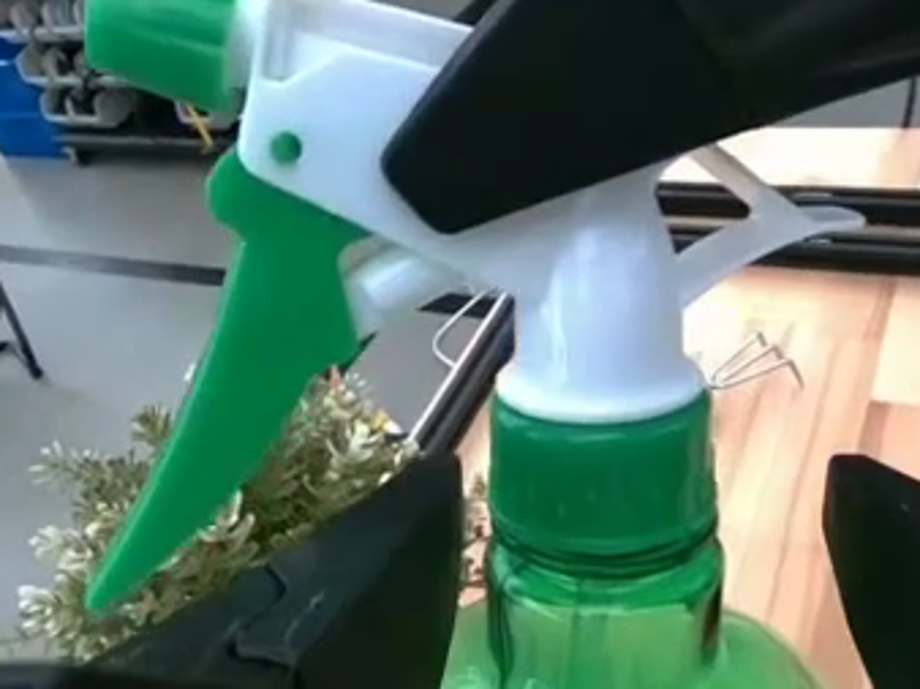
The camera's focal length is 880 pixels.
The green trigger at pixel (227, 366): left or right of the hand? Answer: left
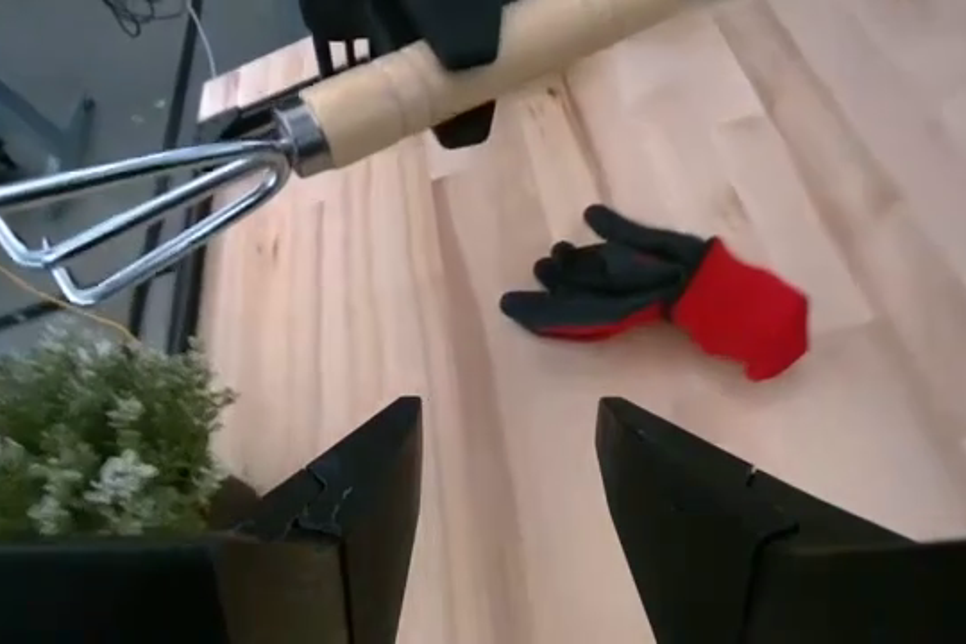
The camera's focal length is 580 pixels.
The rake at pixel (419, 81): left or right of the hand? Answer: left
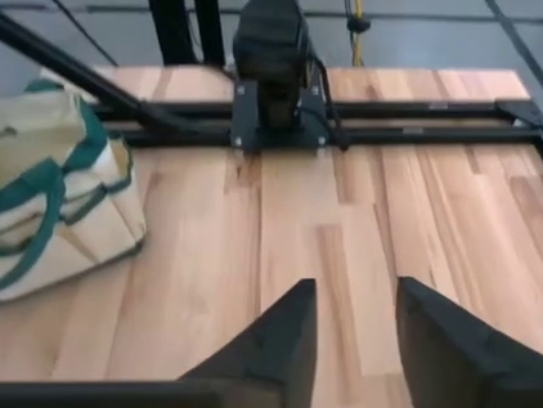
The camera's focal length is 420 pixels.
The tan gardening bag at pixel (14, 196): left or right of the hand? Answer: left
